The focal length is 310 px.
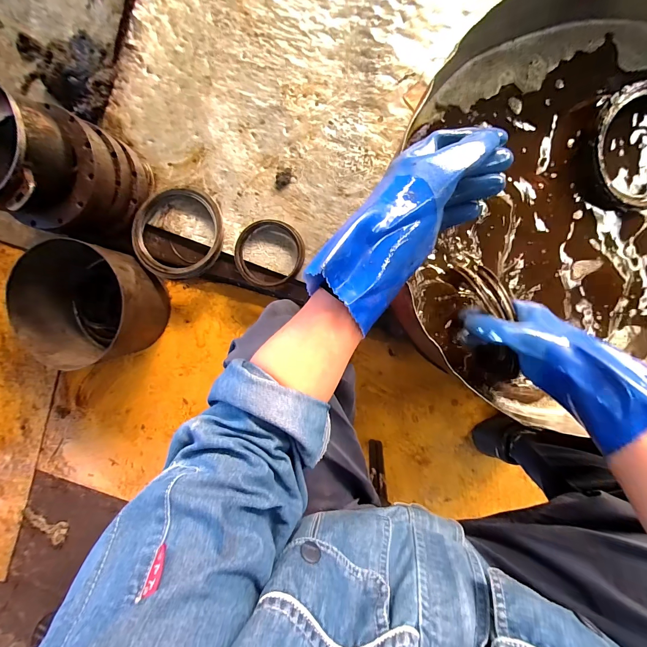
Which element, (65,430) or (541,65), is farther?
(65,430)

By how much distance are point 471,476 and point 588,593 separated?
419mm

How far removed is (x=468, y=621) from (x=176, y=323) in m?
0.782

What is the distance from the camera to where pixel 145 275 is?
725 millimetres

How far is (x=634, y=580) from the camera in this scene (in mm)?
331

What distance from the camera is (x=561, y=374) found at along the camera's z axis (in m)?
0.341

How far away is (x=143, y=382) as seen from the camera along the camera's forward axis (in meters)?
0.803

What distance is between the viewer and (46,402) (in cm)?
83.5

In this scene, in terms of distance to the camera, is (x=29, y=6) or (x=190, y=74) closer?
(x=190, y=74)

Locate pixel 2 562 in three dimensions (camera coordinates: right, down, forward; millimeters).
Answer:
(-952, 709, 911)

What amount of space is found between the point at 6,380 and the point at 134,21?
1024 mm

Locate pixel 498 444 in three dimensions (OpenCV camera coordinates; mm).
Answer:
(383, 264, 673)

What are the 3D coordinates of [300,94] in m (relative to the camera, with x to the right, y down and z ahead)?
(-0.059, -0.577, 0.775)

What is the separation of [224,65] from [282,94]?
0.576 feet

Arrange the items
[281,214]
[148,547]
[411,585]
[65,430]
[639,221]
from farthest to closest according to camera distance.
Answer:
[65,430], [281,214], [639,221], [411,585], [148,547]

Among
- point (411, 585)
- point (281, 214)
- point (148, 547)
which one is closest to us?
point (148, 547)

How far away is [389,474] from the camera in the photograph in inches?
30.23

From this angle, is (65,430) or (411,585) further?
(65,430)

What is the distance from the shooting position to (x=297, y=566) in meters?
0.206

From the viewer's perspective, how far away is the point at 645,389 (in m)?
0.289

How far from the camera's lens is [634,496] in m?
0.289

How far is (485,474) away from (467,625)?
2.114 feet

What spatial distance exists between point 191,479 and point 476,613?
226mm
